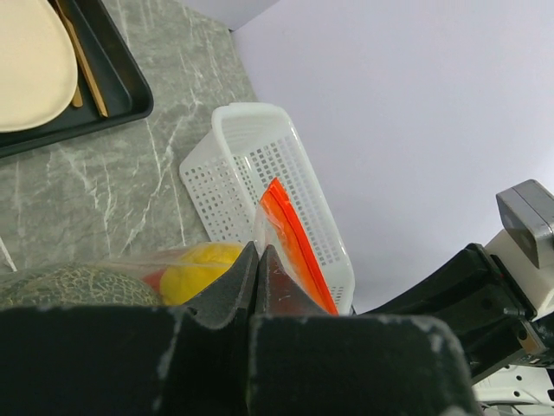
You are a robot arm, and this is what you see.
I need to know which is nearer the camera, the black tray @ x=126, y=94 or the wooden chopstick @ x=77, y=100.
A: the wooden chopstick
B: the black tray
A: the wooden chopstick
